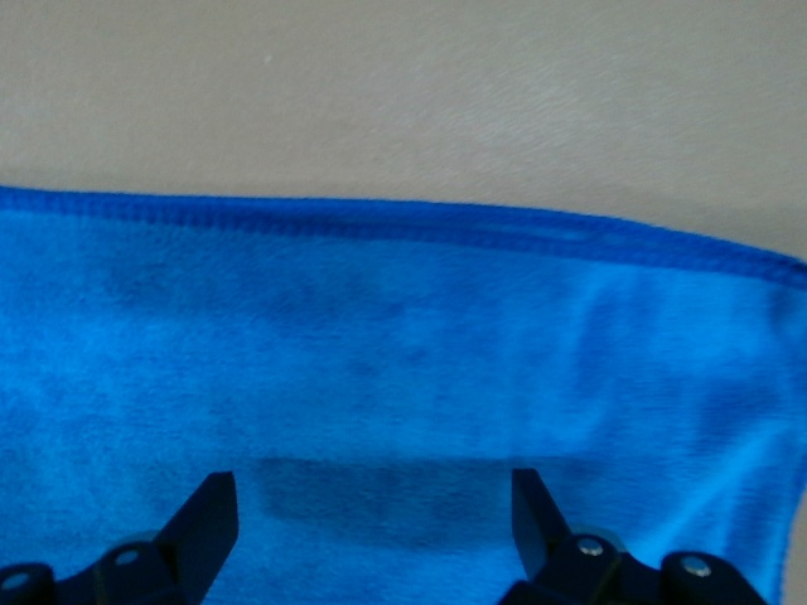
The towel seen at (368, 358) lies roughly 4.8 cm from the fingertips.
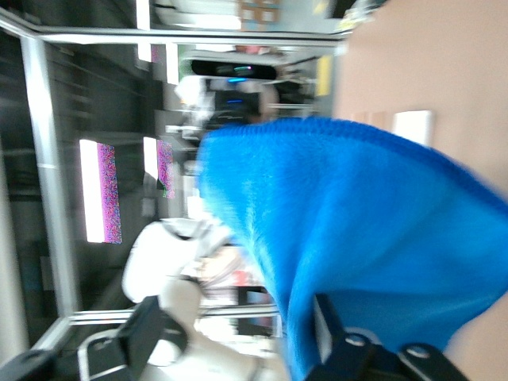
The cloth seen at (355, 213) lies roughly 7.8 cm from the fingertips.
